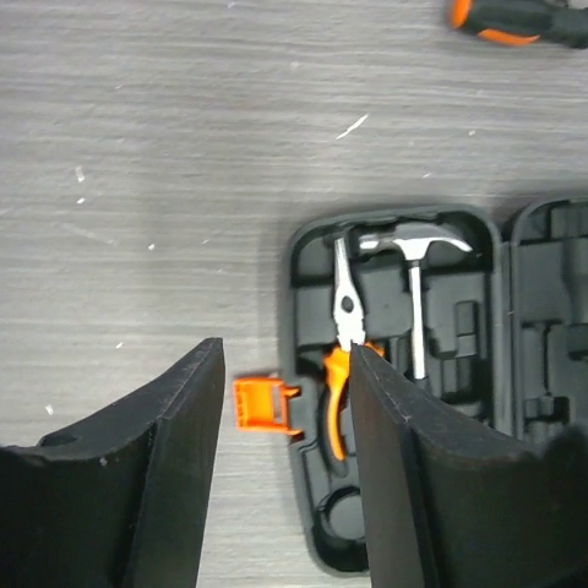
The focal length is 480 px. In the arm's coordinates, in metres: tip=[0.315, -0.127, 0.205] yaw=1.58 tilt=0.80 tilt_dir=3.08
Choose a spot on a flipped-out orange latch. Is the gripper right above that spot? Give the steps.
Flipped-out orange latch: at (262, 397)
Spot straight below the gripper: (264, 298)
Gap right in the image ≈ -0.001 m
Gap up in the image ≈ -0.070 m
Image right, in the arm's axes = (cos(yaw), sin(yaw)) = (cos(1.58), sin(1.58)) = (-0.009, 1.000)
Image up, in the arm's axes = (-sin(yaw), cos(yaw)) = (-1.000, -0.009)
Move = gap right · image right + gap up · image up = -0.001 · (-0.009, 1.000) + (-0.070) · (-1.000, -0.009) = (0.070, 0.000) m
New position = tip + move = (0.315, -0.127) + (0.070, 0.000) = (0.385, -0.127) m
Distance to move = √(0.070² + 0.000²) = 0.070 m
Lined up (within 0.02 m)? 0.070 ≥ 0.02, so no
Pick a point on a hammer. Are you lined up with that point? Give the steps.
Hammer: at (412, 238)
Spot straight below the gripper: (264, 298)
Gap right in the image ≈ 0.095 m
Gap up in the image ≈ 0.043 m
Image right, in the arm's axes = (cos(yaw), sin(yaw)) = (cos(1.58), sin(1.58)) = (-0.009, 1.000)
Image up, in the arm's axes = (-sin(yaw), cos(yaw)) = (-1.000, -0.009)
Move = gap right · image right + gap up · image up = 0.095 · (-0.009, 1.000) + 0.043 · (-1.000, -0.009) = (-0.044, 0.095) m
New position = tip + move = (0.315, -0.127) + (-0.044, 0.095) = (0.271, -0.032) m
Distance to move = √((-0.044)² + 0.095²) = 0.105 m
Lined up (within 0.02 m)? 0.105 ≥ 0.02, so no
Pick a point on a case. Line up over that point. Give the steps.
Case: at (554, 324)
Spot straight below the gripper: (264, 298)
Gap right in the image ≈ 0.202 m
Gap up in the image ≈ -0.015 m
Image right, in the arm's axes = (cos(yaw), sin(yaw)) = (cos(1.58), sin(1.58)) = (-0.009, 1.000)
Image up, in the arm's axes = (-sin(yaw), cos(yaw)) = (-1.000, -0.009)
Move = gap right · image right + gap up · image up = 0.202 · (-0.009, 1.000) + (-0.015) · (-1.000, -0.009) = (0.013, 0.202) m
New position = tip + move = (0.315, -0.127) + (0.013, 0.202) = (0.328, 0.075) m
Distance to move = √(0.013² + 0.202²) = 0.202 m
Already lined up (within 0.02 m)? 0.202 ≥ 0.02, so no
